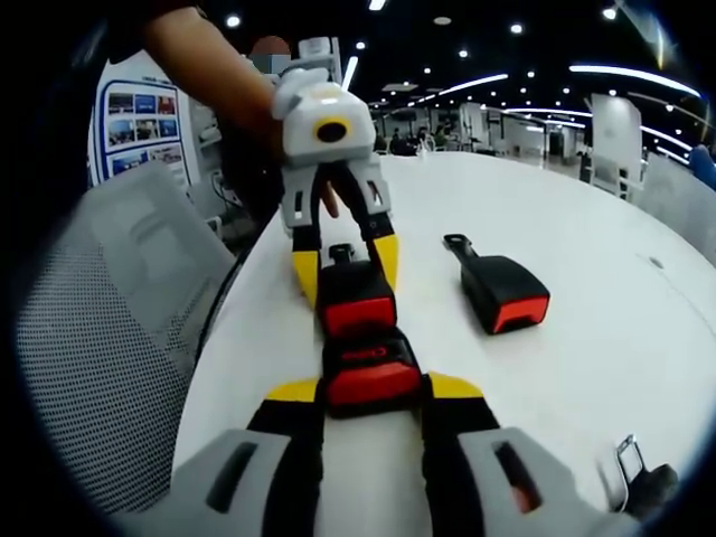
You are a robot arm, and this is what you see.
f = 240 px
Which is more close to camera, the point at <487, 313> or the point at <198, 216>? point at <487, 313>
Given the point at <512, 122> and the point at <373, 284>, return the one closer to the camera. point at <373, 284>
camera to the point at <505, 312> distance pls
(Unit: cm) Just the number. 12.9
does the point at <374, 307> exceed 32 centimeters in distance from the camera
Write 1 for yes and 0 for no. 0
Can you measure the point at <198, 216> to the point at <487, 313>? (Unit: cm) Just the number. 32.5
